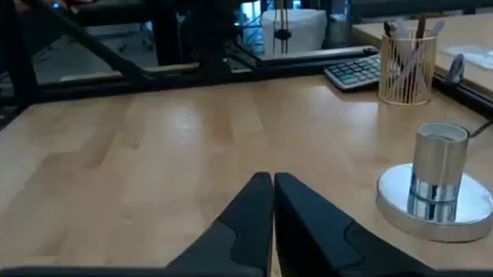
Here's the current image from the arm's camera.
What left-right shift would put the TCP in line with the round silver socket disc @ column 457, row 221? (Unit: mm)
175 right

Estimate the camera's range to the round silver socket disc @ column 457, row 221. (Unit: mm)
318

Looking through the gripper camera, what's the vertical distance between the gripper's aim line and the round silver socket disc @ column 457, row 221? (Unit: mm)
135 down

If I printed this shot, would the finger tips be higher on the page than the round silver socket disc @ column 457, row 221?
yes

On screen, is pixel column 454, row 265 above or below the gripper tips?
below

